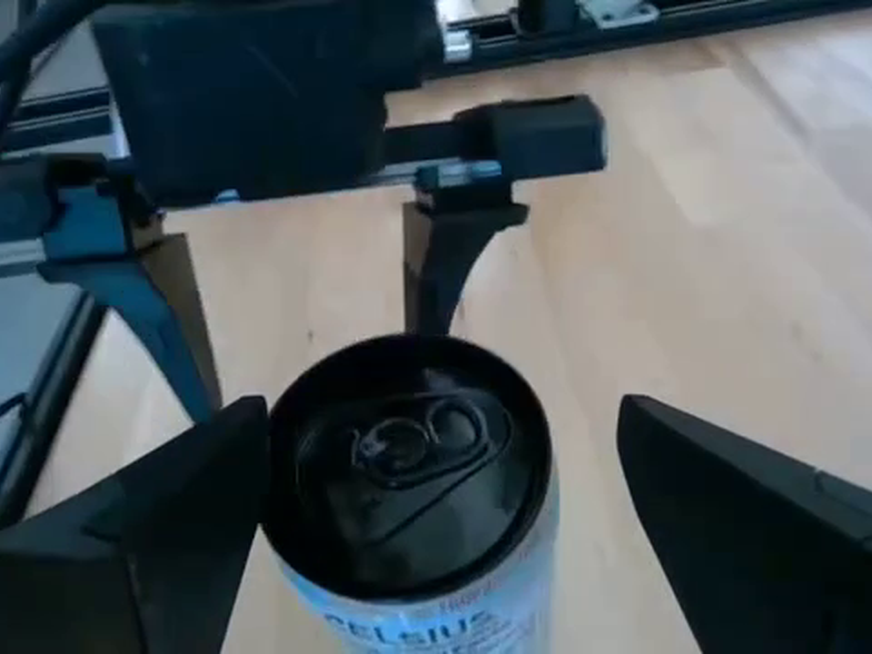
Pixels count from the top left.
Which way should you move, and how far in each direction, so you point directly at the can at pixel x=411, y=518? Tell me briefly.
Go 0.6 centimetres left and 1.3 centimetres down.

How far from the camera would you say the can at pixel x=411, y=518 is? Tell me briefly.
Somewhere near 10.5 centimetres.

